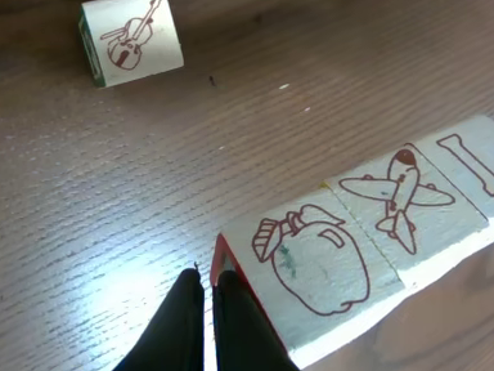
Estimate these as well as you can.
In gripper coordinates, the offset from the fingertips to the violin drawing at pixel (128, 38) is 3 cm to the left, 4 cm up and 8 cm forward.
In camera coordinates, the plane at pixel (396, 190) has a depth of 10 cm.
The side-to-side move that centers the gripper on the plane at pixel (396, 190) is 5 cm to the right.
